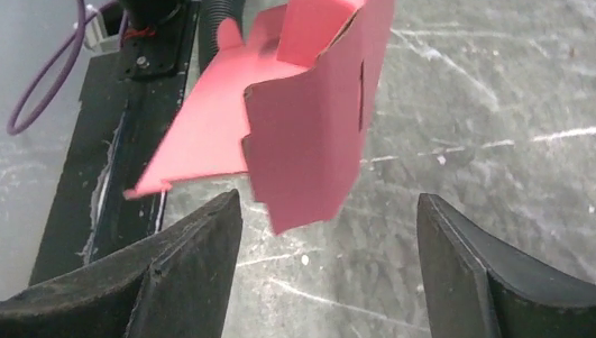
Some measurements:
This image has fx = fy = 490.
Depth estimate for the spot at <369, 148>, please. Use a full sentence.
From the viewpoint of this photo, the spot at <369, 148> is 43.5 centimeters away.

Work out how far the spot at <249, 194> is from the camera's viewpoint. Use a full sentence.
From the lens, the spot at <249, 194> is about 44.8 centimeters away.

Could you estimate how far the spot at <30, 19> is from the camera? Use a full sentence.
The spot at <30, 19> is at a depth of 67.3 centimeters.

